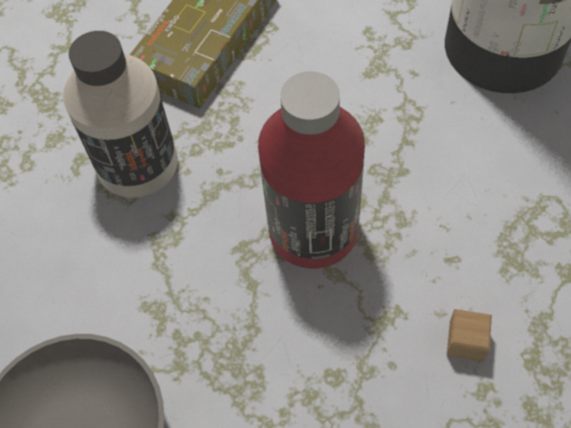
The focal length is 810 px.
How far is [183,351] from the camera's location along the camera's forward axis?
49.3cm

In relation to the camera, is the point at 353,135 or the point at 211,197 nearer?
the point at 353,135

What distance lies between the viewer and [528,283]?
1.655ft

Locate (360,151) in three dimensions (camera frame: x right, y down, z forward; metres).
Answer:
(0.041, -0.034, 0.436)

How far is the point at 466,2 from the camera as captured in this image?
53.1 centimetres

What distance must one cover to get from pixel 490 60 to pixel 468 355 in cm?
20.6

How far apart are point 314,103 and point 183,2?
0.236 meters

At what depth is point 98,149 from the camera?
19.64 inches

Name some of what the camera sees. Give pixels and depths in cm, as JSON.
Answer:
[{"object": "block", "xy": [469, 335], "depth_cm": 46.7}, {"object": "bottle", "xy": [119, 116], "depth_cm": 47.4}]

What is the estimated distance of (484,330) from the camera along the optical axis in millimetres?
467

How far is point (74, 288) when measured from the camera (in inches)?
20.33

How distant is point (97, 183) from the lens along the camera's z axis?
55.4 cm

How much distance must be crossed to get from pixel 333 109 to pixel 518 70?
0.691ft

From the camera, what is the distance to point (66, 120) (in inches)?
22.86

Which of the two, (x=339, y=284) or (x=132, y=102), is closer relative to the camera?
(x=132, y=102)

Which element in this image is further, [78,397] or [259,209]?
[259,209]

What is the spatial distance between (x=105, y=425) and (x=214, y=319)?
89 millimetres

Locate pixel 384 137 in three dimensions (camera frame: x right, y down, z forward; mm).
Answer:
(69, -54, 562)
